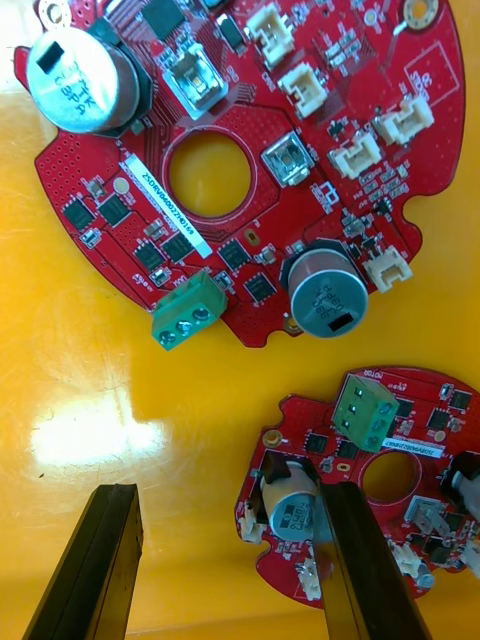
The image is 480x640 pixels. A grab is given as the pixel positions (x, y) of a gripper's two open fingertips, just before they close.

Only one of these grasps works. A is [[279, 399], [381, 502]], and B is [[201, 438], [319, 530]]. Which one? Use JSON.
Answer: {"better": "B", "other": "slips"}

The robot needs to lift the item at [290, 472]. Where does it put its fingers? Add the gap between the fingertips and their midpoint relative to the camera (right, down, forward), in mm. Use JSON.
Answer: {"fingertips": [[219, 455], [313, 516]], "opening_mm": 39, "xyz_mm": [12, 55, 122]}

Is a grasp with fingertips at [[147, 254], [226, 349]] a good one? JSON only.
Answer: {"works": true}

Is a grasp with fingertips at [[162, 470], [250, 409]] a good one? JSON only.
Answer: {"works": false, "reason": "misses"}

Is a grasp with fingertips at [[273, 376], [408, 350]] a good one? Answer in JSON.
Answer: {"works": false, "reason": "misses"}

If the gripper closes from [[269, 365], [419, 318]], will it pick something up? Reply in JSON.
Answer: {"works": false, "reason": "slips"}

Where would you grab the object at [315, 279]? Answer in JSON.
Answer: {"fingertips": [[244, 310], [403, 255]]}

